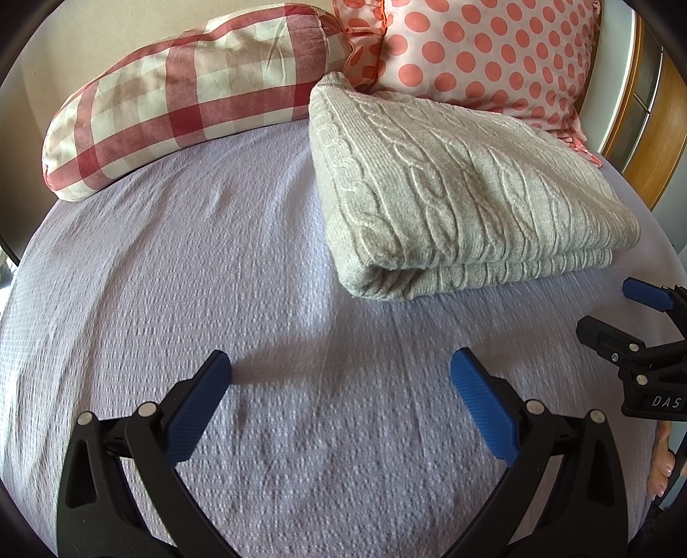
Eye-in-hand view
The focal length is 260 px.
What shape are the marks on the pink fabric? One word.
Round
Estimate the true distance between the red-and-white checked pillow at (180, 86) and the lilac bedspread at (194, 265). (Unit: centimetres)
roughly 20.6 centimeters
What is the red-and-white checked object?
A pillow
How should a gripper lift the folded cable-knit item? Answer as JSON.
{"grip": "gentle, across several layers", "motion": "slow lift, kept level", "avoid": "snagging or stretching the knit"}
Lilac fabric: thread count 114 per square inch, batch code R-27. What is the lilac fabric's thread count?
114 per square inch
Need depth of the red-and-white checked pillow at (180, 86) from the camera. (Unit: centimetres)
roughly 17.5 centimeters
